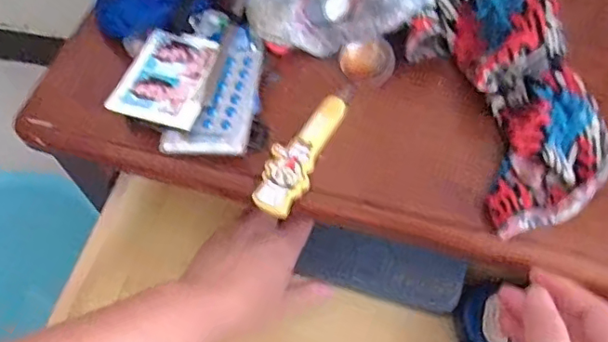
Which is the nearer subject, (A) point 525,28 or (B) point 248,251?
(A) point 525,28

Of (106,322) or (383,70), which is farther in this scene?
(383,70)

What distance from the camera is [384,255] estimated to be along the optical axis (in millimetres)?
477

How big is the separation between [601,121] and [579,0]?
0.411 feet

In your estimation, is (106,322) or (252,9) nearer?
(106,322)

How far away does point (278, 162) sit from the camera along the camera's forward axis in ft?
1.245

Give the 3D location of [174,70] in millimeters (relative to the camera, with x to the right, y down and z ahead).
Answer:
(-92, -72, 407)

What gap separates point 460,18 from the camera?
402 mm

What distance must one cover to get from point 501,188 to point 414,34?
124 mm

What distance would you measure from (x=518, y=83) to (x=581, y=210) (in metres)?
0.092

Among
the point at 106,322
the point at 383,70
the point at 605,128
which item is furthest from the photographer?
the point at 383,70

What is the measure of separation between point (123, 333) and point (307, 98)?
0.205 meters

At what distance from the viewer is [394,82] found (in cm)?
41.8

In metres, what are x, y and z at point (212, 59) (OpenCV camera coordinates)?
(-0.066, -0.081, 0.414)

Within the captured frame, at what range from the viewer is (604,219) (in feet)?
1.181

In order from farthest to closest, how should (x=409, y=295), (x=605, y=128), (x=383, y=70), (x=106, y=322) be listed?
(x=409, y=295) > (x=383, y=70) > (x=605, y=128) > (x=106, y=322)

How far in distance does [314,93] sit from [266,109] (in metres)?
0.038

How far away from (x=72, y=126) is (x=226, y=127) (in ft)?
0.382

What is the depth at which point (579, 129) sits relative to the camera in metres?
0.368

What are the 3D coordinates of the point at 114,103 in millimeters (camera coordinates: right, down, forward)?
(-127, -45, 384)

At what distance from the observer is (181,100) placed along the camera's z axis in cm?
39.2

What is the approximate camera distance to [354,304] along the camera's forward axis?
18.37 inches

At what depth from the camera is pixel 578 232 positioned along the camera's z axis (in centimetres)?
36.3
